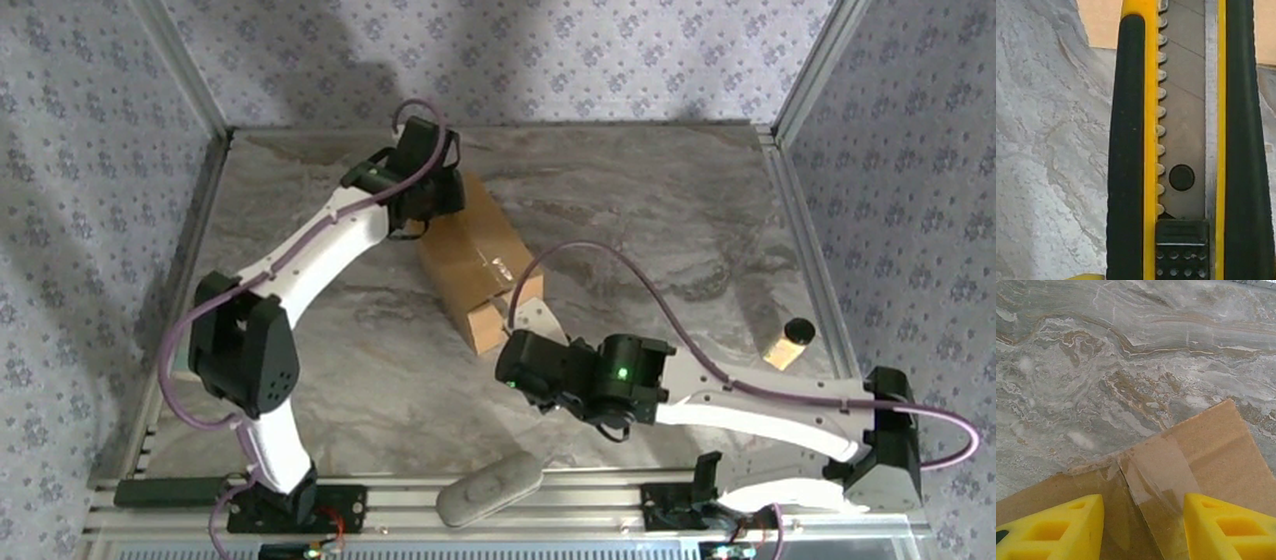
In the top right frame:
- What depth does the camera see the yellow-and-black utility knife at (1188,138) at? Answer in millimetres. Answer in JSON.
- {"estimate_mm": 85}
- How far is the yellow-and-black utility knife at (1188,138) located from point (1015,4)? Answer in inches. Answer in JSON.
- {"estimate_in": 9.1}
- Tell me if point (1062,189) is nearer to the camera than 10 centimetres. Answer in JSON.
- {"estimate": false}
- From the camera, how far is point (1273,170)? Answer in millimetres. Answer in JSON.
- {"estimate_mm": 270}
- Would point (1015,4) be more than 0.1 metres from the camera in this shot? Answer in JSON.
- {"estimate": true}
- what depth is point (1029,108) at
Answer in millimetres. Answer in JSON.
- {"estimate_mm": 269}
